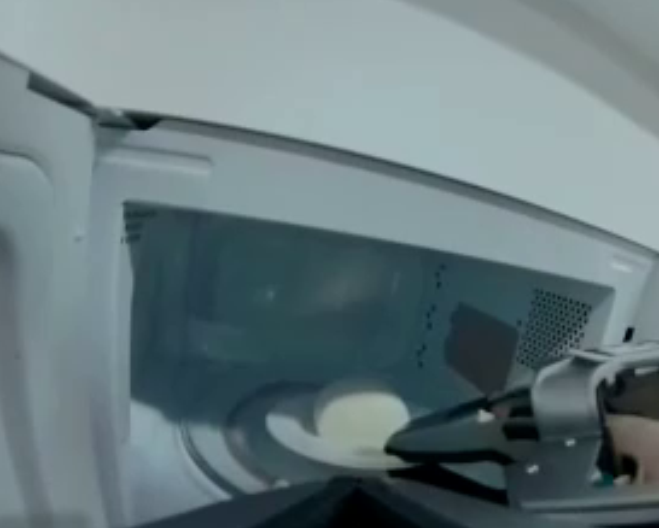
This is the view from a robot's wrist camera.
Query: Taking depth into account, what's the distance between point [105, 278] and point [573, 317] (meters)? Round it.
Result: roughly 0.28 meters
Query: Is point [411, 290] less than 0.2 meters away from where the picture was taken?
Result: no
Query: Say which is nearer to the lens: point [573, 317] or point [59, 384].
Result: point [59, 384]
Query: Please verify whether the lens is less than 0.1 meters from point [631, 297].
Result: no
